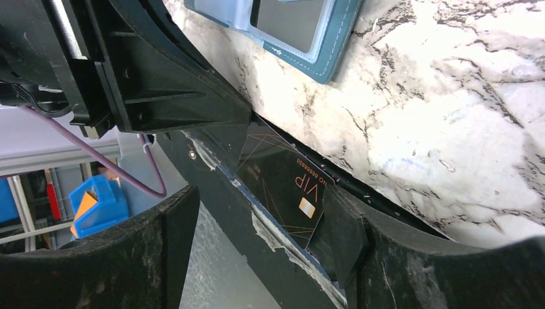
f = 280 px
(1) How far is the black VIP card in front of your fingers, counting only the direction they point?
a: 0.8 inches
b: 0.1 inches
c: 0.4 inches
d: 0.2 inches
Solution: a: 0.8 inches
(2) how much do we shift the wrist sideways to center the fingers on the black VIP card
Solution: 0.6 inches to the right
